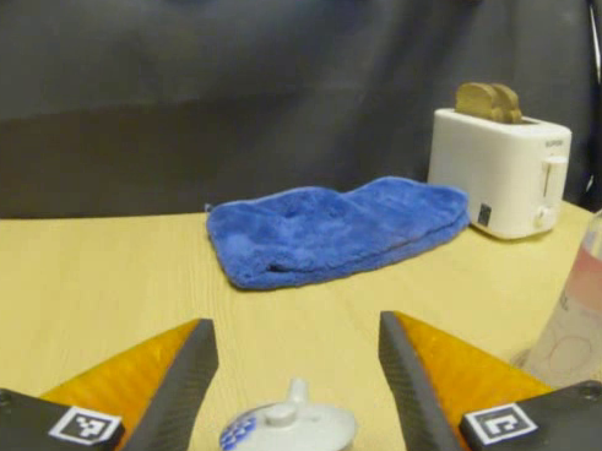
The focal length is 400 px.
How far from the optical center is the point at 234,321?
37.7 cm

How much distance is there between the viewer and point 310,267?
0.436 metres

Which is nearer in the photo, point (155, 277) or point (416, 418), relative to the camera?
point (416, 418)

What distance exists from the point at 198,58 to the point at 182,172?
0.197 meters

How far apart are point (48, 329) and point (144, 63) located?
1.364 ft

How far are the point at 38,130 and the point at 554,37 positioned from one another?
1.012 m

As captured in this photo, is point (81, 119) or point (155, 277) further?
point (81, 119)

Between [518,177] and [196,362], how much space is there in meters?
0.476

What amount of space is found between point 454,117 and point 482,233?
0.210 meters

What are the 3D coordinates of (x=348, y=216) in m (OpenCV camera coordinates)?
(0.067, -0.014, 0.544)

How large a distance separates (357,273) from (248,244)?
137 mm

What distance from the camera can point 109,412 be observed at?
8.2 centimetres

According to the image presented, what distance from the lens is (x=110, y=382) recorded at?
0.319ft

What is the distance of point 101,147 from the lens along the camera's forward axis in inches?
20.41

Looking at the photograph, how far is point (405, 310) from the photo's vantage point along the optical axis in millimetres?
390

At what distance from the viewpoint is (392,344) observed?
0.432ft

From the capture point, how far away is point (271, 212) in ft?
1.781

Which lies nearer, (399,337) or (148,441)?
(148,441)

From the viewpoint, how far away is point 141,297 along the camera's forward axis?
15.96 inches

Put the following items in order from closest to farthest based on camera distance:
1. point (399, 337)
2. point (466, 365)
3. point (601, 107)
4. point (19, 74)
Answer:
point (466, 365) → point (399, 337) → point (19, 74) → point (601, 107)

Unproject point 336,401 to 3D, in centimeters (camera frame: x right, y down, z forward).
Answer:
(2.8, 15.8, 27.9)

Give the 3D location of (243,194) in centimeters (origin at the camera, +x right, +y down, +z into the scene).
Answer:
(-9.2, -5.6, 62.1)

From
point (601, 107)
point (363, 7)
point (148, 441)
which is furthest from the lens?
point (601, 107)
